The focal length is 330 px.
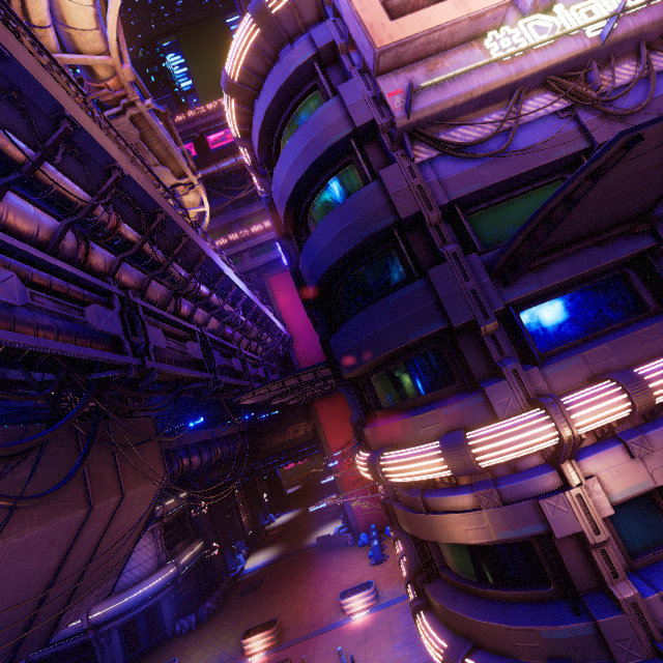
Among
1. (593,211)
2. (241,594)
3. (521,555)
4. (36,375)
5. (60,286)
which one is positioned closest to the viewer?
(593,211)

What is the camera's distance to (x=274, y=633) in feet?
62.5

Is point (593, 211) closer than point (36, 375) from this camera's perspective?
Yes

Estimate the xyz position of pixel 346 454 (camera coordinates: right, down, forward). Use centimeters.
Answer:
(136, 1107, 2991)

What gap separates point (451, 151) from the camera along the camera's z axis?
324 inches

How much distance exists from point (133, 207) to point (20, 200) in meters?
2.64

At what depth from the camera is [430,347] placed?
848 cm

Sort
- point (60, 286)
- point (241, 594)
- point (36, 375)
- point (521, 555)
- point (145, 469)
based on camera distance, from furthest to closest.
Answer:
1. point (36, 375)
2. point (241, 594)
3. point (145, 469)
4. point (60, 286)
5. point (521, 555)

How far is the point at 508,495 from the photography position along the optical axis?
7.24m

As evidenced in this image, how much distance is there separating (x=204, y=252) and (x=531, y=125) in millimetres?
11504

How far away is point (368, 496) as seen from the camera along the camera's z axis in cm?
1330

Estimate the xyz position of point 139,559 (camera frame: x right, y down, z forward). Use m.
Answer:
(-14.46, 17.18, 24.94)

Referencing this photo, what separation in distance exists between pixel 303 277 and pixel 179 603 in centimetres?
3026

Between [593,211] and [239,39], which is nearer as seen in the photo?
[593,211]

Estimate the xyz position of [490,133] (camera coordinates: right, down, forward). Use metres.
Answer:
(4.13, -5.16, 8.62)

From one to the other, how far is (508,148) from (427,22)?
3.56 m

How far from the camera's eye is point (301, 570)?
1075 inches

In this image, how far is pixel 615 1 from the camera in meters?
8.25

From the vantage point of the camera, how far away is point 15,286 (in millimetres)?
6355

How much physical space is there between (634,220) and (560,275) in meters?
2.17

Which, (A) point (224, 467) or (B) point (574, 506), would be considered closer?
(B) point (574, 506)

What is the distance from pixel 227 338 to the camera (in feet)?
64.1

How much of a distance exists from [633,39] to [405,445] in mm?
11699
